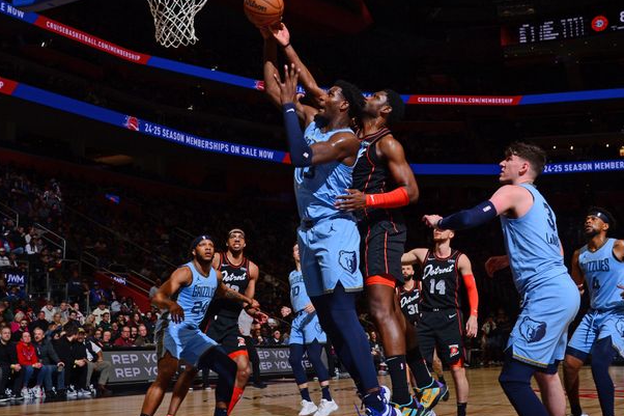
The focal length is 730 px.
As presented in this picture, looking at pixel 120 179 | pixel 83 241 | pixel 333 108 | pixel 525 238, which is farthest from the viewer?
pixel 120 179

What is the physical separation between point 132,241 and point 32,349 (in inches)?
436

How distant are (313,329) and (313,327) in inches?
1.1

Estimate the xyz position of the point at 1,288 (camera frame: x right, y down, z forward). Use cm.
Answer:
(-669, 174, 1608)

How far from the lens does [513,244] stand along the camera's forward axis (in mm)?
4597

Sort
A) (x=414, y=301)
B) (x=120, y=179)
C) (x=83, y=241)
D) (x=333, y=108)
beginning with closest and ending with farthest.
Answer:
(x=333, y=108) → (x=414, y=301) → (x=83, y=241) → (x=120, y=179)

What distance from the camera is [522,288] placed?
15.1 ft

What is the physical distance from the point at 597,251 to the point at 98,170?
2485 cm

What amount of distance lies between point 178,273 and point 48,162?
23.2 meters

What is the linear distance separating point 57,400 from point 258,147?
19253 millimetres

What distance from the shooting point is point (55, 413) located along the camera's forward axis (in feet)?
33.0

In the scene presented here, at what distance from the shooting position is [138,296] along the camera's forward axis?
2174 cm

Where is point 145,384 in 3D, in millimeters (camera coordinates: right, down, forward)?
(-3555, 3772, 15843)

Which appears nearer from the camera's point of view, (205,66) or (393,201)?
(393,201)

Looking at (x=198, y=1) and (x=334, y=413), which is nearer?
(x=334, y=413)

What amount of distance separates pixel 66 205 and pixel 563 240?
21.3 meters

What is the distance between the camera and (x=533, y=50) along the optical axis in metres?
33.4

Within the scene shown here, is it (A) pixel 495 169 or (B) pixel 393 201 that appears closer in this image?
(B) pixel 393 201

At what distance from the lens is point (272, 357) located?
18.1m

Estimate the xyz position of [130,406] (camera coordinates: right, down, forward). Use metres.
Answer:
(-2.77, 3.02, 11.32)

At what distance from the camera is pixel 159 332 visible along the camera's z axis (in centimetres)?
642

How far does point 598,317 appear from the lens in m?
6.32

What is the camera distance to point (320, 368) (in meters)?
9.46
